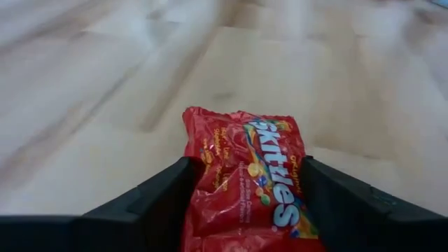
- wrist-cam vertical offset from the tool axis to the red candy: down: 0.2 in
